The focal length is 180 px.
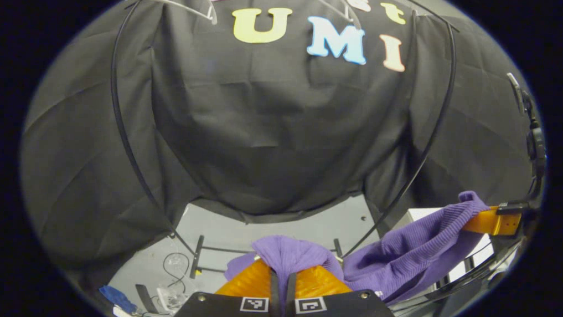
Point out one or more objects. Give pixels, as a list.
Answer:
- purple garment (412, 251)

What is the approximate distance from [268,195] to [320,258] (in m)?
0.979

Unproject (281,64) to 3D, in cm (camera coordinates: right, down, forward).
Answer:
(0.2, -51.3, 73.4)

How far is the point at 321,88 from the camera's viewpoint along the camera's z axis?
2.559ft

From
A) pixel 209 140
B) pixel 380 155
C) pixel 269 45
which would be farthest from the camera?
pixel 380 155

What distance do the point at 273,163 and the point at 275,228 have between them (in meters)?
0.507

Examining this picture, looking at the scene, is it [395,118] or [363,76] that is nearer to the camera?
[363,76]

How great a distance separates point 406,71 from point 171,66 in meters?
1.360

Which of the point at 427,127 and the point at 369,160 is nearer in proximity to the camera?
the point at 427,127

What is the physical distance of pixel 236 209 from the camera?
115.6 cm

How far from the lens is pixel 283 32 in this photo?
0.683 m

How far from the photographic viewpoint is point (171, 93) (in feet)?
2.437

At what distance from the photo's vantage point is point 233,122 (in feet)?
2.725

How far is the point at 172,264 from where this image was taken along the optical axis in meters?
0.789

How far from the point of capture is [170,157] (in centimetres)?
92.5

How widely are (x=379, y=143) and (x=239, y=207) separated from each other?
1.049 metres

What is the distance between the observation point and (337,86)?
2.551 ft

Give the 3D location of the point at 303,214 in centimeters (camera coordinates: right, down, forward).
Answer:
(15.1, 43.8, 115.5)
